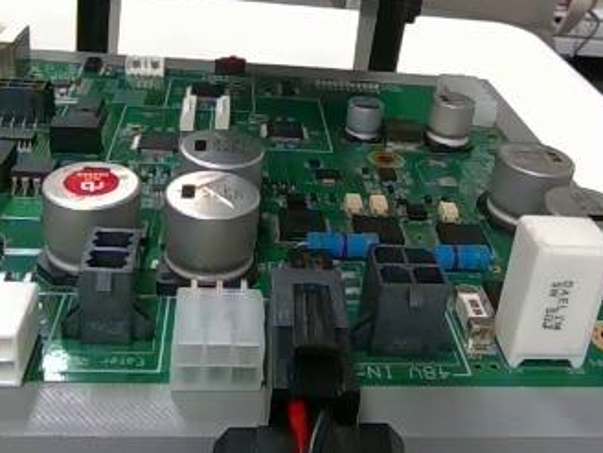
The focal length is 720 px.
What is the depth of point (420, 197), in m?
0.18
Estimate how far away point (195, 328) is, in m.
0.11
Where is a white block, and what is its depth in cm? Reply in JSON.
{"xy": [554, 284], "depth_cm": 12.0}
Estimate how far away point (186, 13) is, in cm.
77.4
